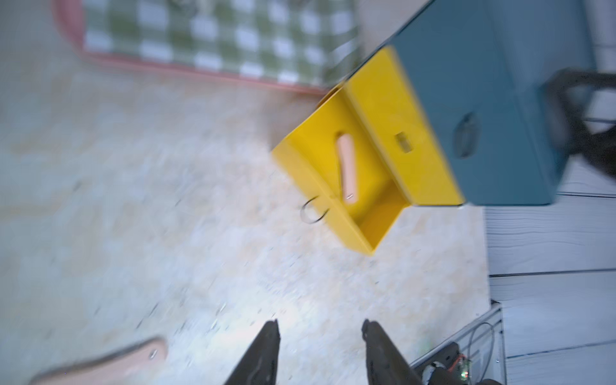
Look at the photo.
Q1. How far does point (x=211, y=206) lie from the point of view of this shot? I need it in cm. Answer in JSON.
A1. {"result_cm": 26.1}

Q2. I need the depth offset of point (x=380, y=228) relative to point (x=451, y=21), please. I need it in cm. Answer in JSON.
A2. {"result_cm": 16.6}

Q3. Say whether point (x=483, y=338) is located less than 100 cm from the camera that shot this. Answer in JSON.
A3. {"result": true}

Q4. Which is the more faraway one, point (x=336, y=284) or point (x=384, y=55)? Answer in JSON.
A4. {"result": "point (x=336, y=284)"}

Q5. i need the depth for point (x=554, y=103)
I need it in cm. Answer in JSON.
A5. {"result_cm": 17.8}

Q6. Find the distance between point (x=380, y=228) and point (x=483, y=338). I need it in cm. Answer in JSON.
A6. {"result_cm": 48.7}

